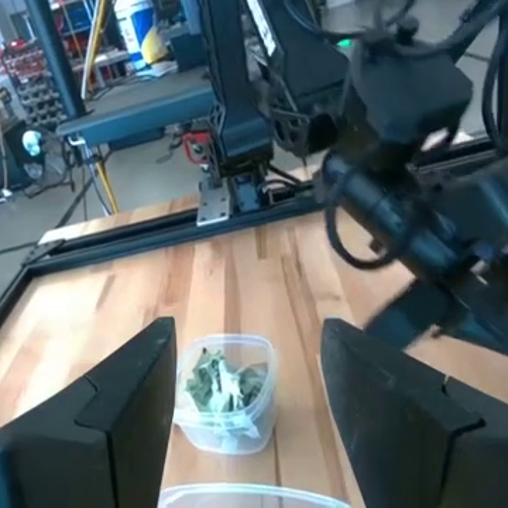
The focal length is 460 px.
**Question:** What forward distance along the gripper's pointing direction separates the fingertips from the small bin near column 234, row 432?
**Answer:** ~17.2 cm

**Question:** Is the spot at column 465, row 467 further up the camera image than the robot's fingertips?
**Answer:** no

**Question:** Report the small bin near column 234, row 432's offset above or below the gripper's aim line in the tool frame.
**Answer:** 17.6 cm down

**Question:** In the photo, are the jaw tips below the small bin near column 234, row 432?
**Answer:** no

